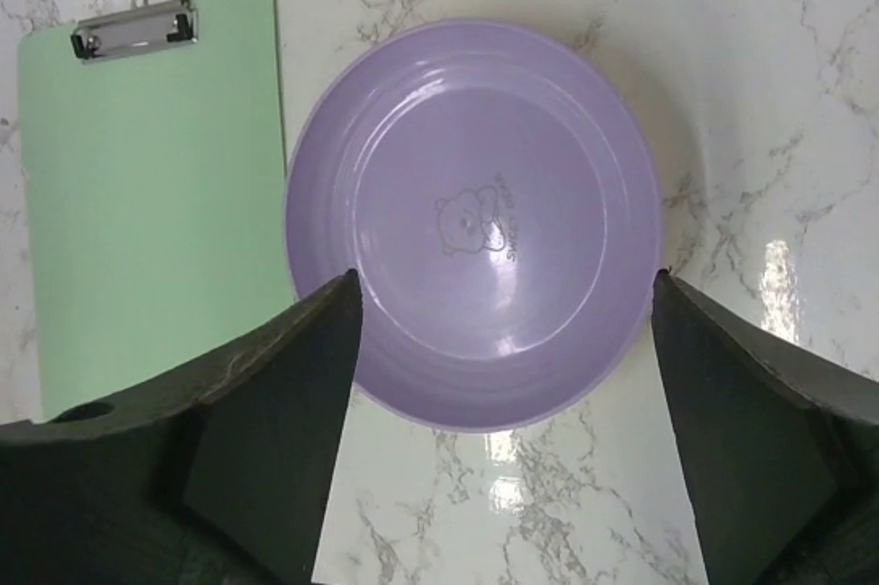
Q: Left or right: which way must the jaws travel to line up with the lilac plate at [471, 168]?
A: left
